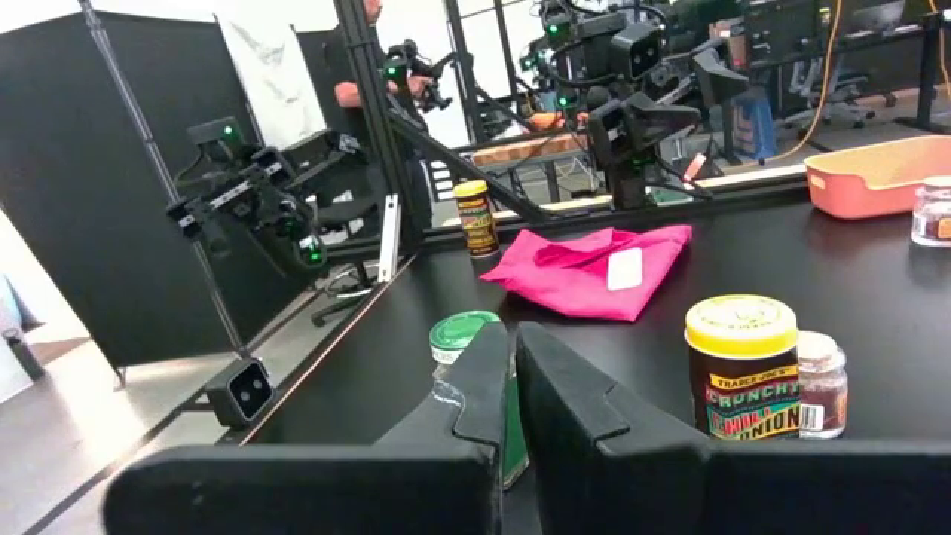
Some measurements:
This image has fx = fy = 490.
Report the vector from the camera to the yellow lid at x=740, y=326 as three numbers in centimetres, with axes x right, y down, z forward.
[12.5, 2.9, 22.5]
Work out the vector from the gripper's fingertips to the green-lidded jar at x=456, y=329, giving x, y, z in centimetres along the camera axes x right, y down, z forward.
[-2.1, 2.0, 17.6]
